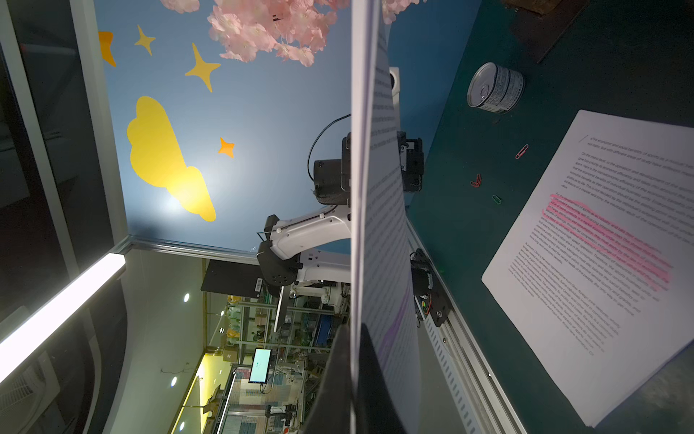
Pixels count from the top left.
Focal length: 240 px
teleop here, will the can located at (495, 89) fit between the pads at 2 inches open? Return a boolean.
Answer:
False
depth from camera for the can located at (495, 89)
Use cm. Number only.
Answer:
43.9
